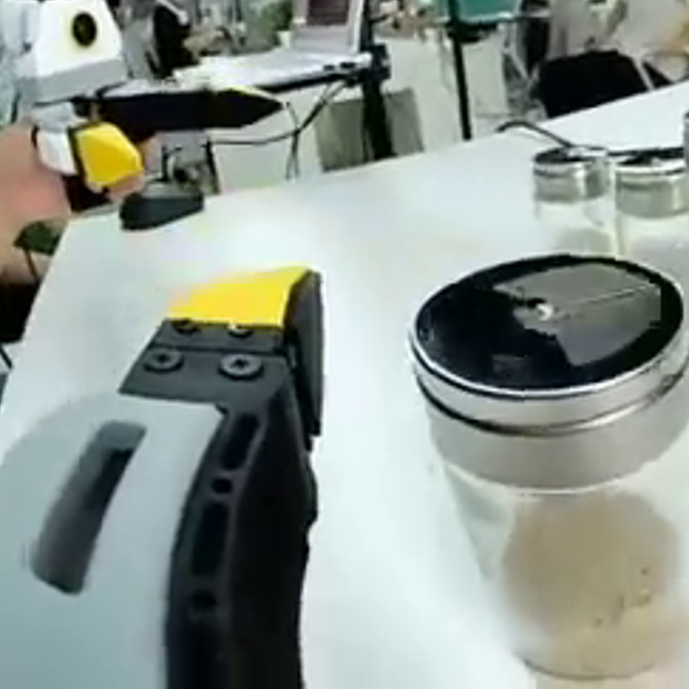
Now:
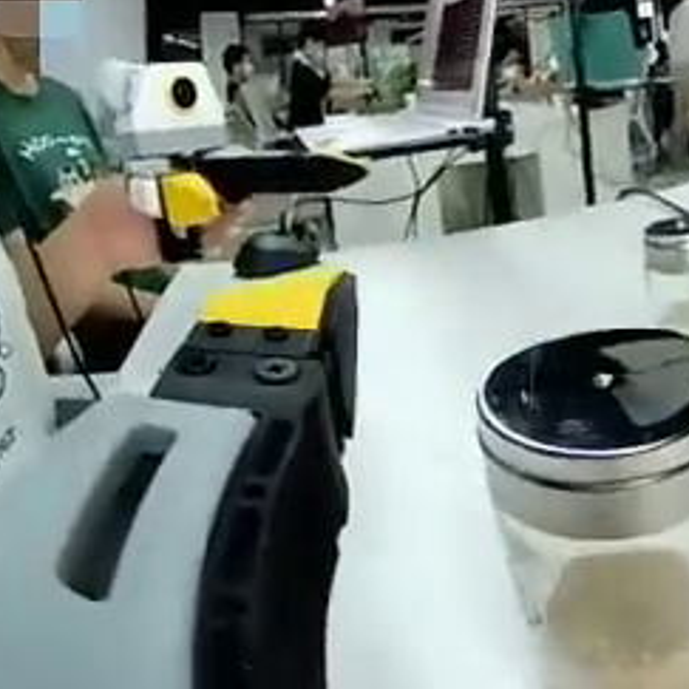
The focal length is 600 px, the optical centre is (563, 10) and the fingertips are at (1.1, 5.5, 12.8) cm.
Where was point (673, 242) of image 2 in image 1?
[563, 171]
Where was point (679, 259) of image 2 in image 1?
[569, 188]
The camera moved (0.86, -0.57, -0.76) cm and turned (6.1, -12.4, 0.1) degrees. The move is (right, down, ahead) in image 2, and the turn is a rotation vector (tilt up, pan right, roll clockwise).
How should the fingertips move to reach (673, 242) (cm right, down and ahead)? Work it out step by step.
Same point in image 1: (563, 171)
Lens distortion: too large to triangulate
Depth ≈ 31.7 cm
Right of the camera ≈ 6.2 cm
Down from the camera ≈ 13.1 cm
Offset = (right, down, depth) − fingertips = (6.2, 13.1, 31.7) − (1.1, 5.5, 12.8) = (5.1, 7.6, 18.9) cm
Between the fingers? no
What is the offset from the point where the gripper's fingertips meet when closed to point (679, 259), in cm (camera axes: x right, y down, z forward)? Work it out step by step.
Same point in image 1: (569, 188)
Lens distortion: too large to triangulate
Depth ≈ 31.2 cm
Right of the camera ≈ 6.5 cm
Down from the camera ≈ 14.0 cm
Offset = (right, down, depth) − fingertips = (6.5, 14.0, 31.2) − (1.1, 5.5, 12.8) = (5.4, 8.5, 18.4) cm
Between the fingers? no
